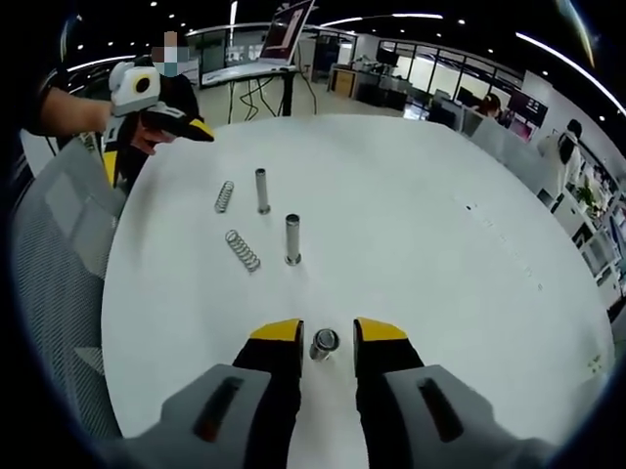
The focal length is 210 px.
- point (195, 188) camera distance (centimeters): 27.9
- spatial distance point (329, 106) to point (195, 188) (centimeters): 388.1
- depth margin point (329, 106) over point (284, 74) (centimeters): 293.9
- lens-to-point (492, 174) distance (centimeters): 51.4
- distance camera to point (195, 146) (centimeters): 38.6
